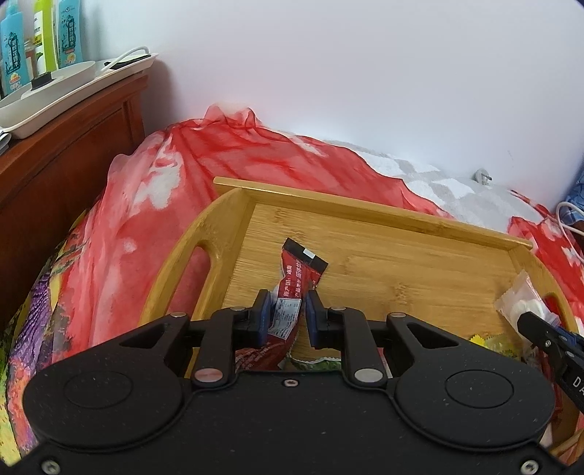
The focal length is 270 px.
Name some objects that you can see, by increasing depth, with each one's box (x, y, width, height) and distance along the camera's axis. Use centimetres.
red snack packet: [235, 238, 93, 133], 17.0 cm
wooden serving tray: [140, 178, 437, 166], 21.8 cm
white plug: [473, 168, 19, 17], 44.7 cm

